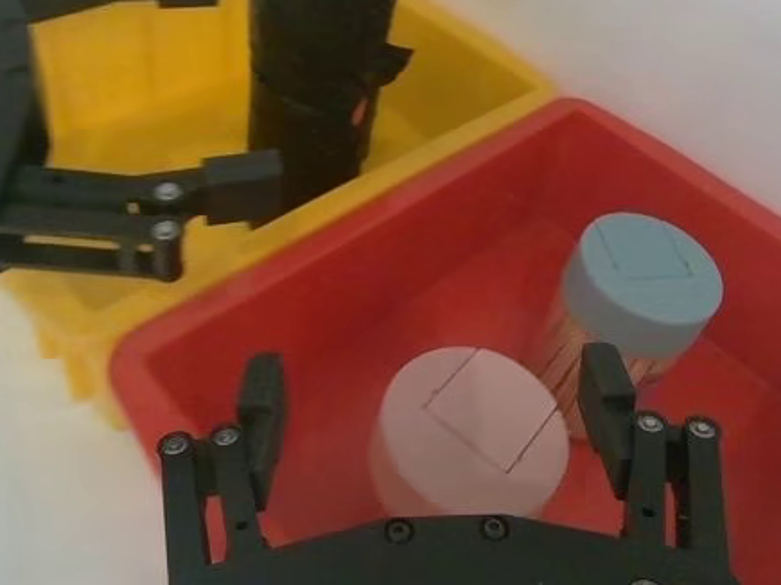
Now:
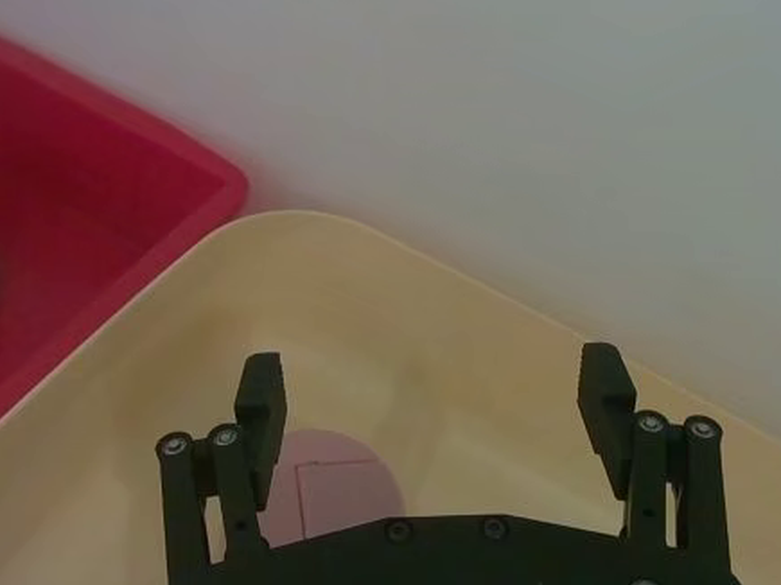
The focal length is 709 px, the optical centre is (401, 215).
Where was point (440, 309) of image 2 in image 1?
out of view
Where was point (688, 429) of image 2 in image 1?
on the gripper
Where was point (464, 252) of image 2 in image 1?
out of view
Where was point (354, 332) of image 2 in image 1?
out of view
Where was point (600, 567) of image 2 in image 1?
on the gripper
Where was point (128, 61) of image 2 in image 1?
out of view
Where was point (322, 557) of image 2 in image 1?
on the gripper
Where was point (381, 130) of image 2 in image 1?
out of view
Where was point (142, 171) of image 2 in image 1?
out of view
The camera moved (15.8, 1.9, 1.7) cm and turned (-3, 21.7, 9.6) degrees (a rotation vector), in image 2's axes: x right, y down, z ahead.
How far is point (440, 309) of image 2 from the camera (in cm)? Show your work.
Same point in image 1: out of view, so can't triangulate
Estimated depth ≈ 28.0 cm
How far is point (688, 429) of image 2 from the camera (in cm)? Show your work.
Same point in image 1: it moves with the camera, so can't triangulate
Estimated depth ≈ 14.2 cm
